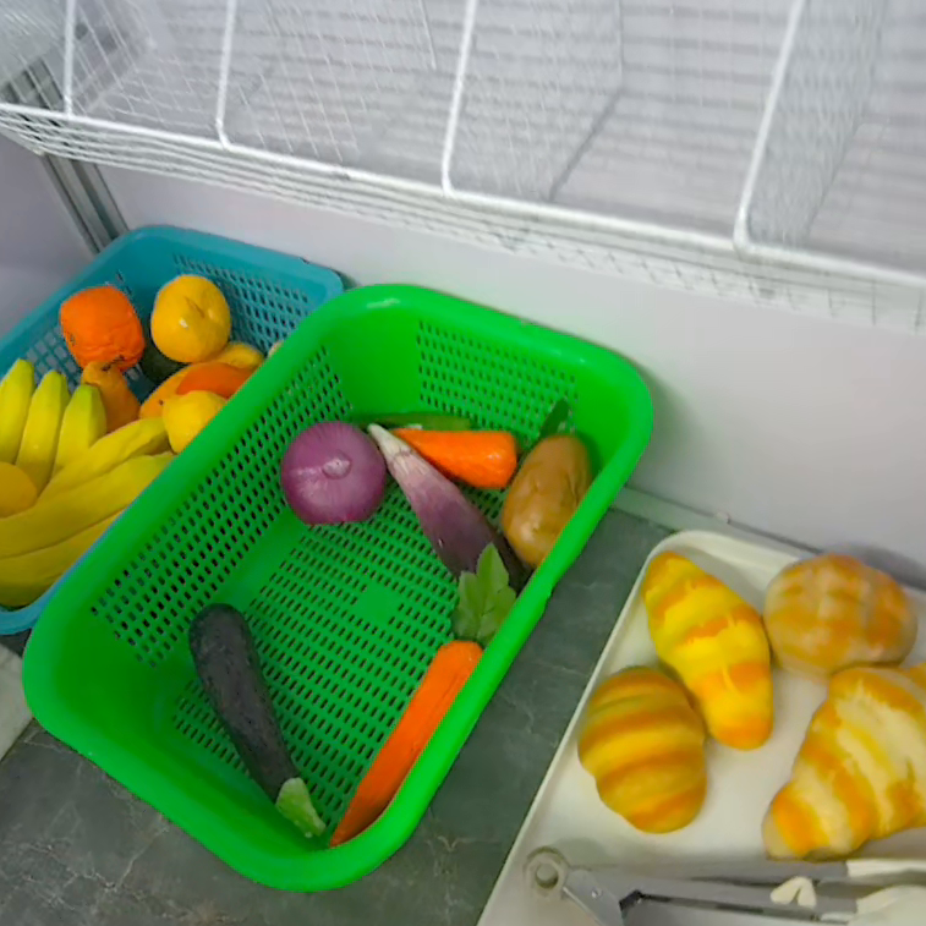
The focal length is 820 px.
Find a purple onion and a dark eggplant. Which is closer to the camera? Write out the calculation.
Purple onion: at (330, 472), depth ≈ 57.1 cm
Dark eggplant: at (245, 692), depth ≈ 51.3 cm
Compare the depths: 51.3 < 57.1
Answer: dark eggplant
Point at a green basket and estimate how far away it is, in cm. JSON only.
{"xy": [516, 316], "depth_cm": 56.9}
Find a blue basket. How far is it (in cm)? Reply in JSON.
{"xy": [162, 246], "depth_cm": 73.9}
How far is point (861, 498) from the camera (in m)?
0.503
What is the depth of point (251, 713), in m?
0.507
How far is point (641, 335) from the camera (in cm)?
52.1
